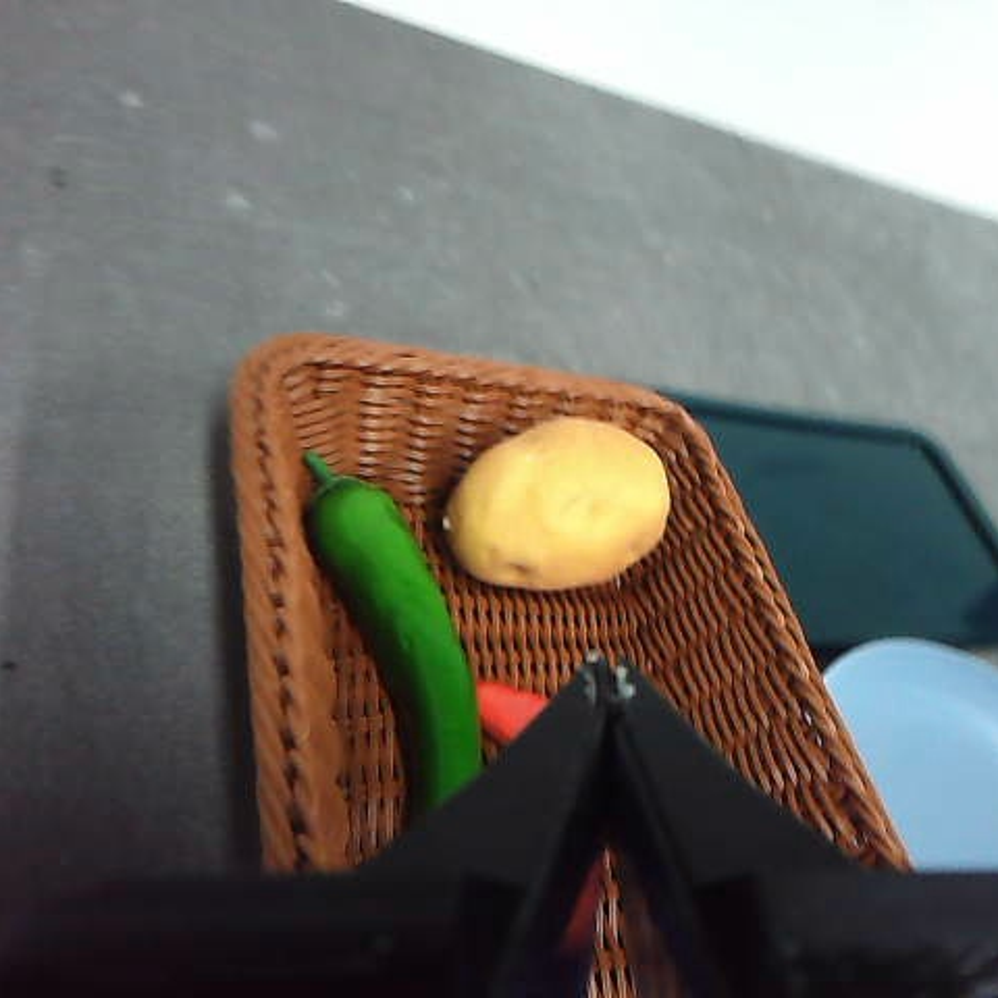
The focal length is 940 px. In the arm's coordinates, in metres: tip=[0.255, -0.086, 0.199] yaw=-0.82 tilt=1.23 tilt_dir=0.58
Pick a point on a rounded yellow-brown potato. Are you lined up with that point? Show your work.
Rounded yellow-brown potato: pixel (556, 502)
Spot straight below the gripper: below the picture
Offset right in the picture: about 0.035 m
Offset up in the picture: about 0.174 m
Picture right, in the arm's axes = (cos(yaw), sin(yaw)) = (cos(-0.82), sin(-0.82)) = (0.682, -0.731)
Picture up, in the arm's axes = (-sin(yaw), cos(yaw)) = (0.731, 0.682)
Move = offset right * picture right + offset up * picture up = 0.035 * (0.682, -0.731) + 0.174 * (0.731, 0.682) = (0.151, 0.093) m
New position = tip + move = (0.255, -0.086) + (0.151, 0.093) = (0.406, 0.007) m
Distance to move = sqrt(0.151^2 + 0.093^2) = 0.177 m
Lined up (within 0.02 m)? 0.177 >= 0.02, so no
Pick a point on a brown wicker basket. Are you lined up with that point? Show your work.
Brown wicker basket: pixel (281, 626)
Spot straight below the gripper: below the picture
Offset right in the picture: about -0.039 m
Offset up in the picture: about 0.098 m
Picture right, in the arm's axes = (cos(yaw), sin(yaw)) = (cos(-0.82), sin(-0.82)) = (0.682, -0.731)
Picture up, in the arm's axes = (-sin(yaw), cos(yaw)) = (0.731, 0.682)
Move = offset right * picture right + offset up * picture up = -0.039 * (0.682, -0.731) + 0.098 * (0.731, 0.682) = (0.045, 0.095) m
New position = tip + move = (0.255, -0.086) + (0.045, 0.095) = (0.300, 0.009) m
Distance to move = sqrt(0.045^2 + 0.095^2) = 0.105 m
Lined up (within 0.02 m)? 0.105 >= 0.02, so no
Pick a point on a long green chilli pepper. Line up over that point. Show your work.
Long green chilli pepper: pixel (396, 616)
Spot straight below the gripper: below the picture
Offset right in the picture: about -0.007 m
Offset up in the picture: about 0.131 m
Picture right, in the arm's axes = (cos(yaw), sin(yaw)) = (cos(-0.82), sin(-0.82)) = (0.682, -0.731)
Picture up, in the arm's axes = (-sin(yaw), cos(yaw)) = (0.731, 0.682)
Move = offset right * picture right + offset up * picture up = -0.007 * (0.682, -0.731) + 0.131 * (0.731, 0.682) = (0.091, 0.094) m
New position = tip + move = (0.255, -0.086) + (0.091, 0.094) = (0.346, 0.008) m
Distance to move = sqrt(0.091^2 + 0.094^2) = 0.131 m
Lined up to begin with (within 0.02 m)? 0.131 >= 0.02, so no
